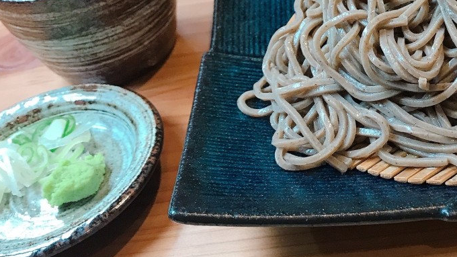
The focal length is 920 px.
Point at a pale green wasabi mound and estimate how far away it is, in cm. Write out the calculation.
Pixel: (74, 180)
Endpoints: (44, 196), (104, 163)
Apparent size = sqrt((104 - 44)^2 + (196 - 163)^2) = 68 px
Physical size ≈ 2.9 cm
Distance from the camera = focal length * physical size / apparent size = 920 * 2.9 / 68 = 39.2 cm
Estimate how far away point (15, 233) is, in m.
0.39
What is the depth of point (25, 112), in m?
0.43
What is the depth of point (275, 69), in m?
0.43
